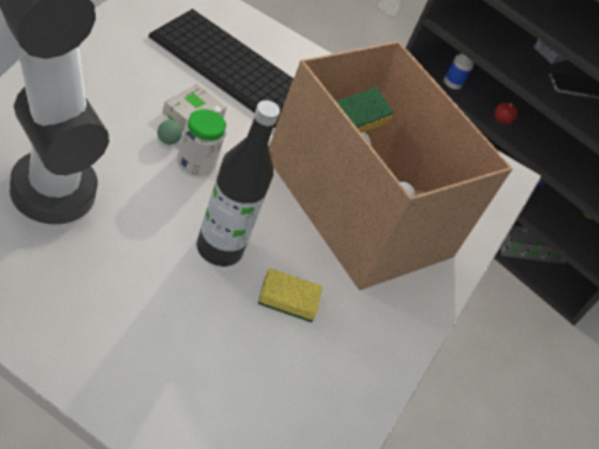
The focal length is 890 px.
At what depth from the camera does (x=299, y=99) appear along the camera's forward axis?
1.420 metres

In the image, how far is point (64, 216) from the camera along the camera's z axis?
1316 mm

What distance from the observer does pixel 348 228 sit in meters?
1.399

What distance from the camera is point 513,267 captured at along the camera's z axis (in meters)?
2.787

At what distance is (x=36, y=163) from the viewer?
4.185ft

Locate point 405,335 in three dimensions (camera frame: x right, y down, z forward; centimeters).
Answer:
(15.9, 16.7, 138.7)

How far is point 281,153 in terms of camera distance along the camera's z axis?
150.5 centimetres

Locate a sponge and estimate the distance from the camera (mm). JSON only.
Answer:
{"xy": [366, 109], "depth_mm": 1418}

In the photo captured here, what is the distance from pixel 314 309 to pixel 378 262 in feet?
0.403

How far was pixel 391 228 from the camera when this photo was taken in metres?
1.310

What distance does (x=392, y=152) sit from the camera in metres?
1.576

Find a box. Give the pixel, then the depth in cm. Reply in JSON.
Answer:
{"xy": [189, 103], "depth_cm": 154.0}

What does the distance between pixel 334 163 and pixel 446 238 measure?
8.60 inches

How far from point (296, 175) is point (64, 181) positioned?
0.390 metres

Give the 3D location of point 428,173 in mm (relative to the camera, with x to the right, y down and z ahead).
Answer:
(215, -87, 1513)

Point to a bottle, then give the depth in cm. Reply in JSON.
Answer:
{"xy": [239, 192], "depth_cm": 124.3}

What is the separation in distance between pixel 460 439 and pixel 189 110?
1265 millimetres
